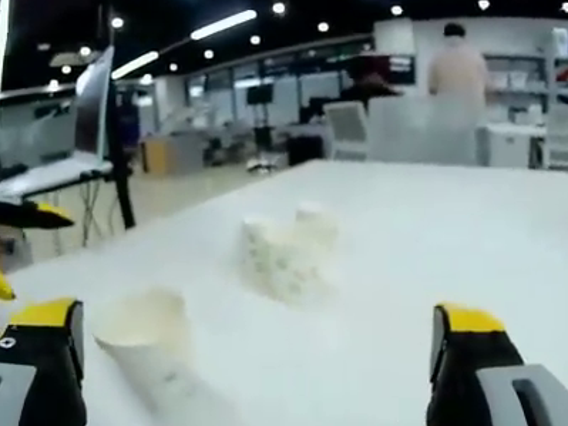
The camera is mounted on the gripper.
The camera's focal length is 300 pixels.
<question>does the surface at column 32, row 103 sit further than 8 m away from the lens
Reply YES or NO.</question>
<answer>NO</answer>
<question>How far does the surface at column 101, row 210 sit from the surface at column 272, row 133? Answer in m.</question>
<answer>About 3.47 m</answer>
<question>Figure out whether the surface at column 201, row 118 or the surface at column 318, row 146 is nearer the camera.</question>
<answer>The surface at column 318, row 146</answer>
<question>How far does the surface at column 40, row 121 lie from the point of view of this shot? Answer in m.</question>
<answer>About 4.31 m</answer>
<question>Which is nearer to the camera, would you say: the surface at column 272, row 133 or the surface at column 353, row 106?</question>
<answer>The surface at column 353, row 106</answer>
